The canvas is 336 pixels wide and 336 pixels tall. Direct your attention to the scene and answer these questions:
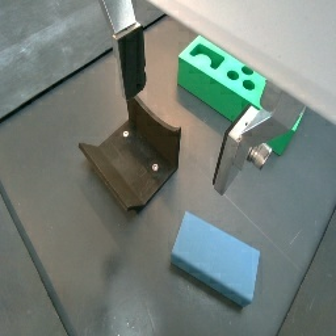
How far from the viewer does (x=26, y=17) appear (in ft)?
1.312

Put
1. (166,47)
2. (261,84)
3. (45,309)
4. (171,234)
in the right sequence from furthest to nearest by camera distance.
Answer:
(166,47) > (261,84) > (171,234) > (45,309)

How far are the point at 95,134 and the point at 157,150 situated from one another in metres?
0.122

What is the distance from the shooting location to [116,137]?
363 millimetres

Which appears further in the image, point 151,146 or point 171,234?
point 151,146

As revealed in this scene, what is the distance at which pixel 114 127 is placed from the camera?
0.383 metres

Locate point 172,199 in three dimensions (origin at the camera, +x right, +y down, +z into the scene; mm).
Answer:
(13, 38, 319)

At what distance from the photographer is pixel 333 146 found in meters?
0.366

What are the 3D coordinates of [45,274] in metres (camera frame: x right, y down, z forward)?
(-0.159, 0.107, 0.271)

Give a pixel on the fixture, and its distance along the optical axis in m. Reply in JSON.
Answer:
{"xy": [133, 164], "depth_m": 0.338}

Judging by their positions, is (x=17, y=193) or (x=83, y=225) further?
(x=17, y=193)

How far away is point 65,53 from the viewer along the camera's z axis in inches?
17.00

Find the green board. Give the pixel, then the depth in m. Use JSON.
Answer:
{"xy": [218, 82], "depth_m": 0.366}

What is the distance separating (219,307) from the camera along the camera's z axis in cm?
25.5

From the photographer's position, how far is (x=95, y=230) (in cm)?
29.7

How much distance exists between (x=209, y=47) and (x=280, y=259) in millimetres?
312

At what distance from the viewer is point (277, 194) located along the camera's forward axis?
32.4cm

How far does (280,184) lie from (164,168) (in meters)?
0.189

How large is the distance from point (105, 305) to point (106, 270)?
0.103 feet
